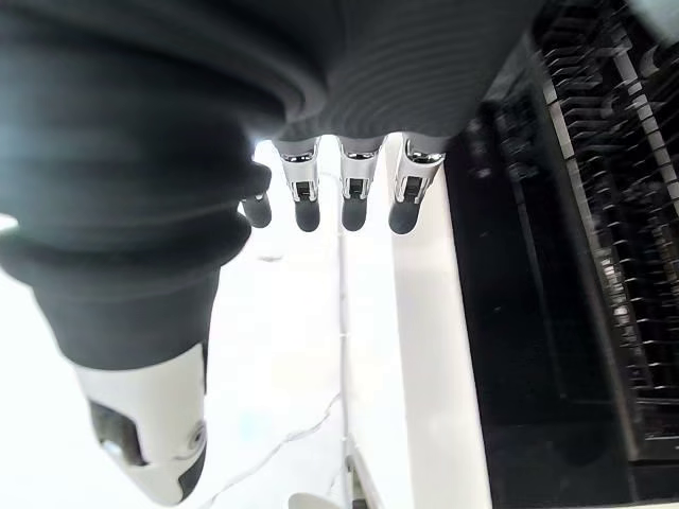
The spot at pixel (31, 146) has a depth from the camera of 1.9 inches.
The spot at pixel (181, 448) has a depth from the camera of 3.3 inches.
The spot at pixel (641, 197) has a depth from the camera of 13.7 inches.
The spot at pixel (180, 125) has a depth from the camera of 2.0 inches.
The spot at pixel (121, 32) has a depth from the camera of 1.7 inches.
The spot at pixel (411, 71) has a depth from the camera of 2.7 inches.
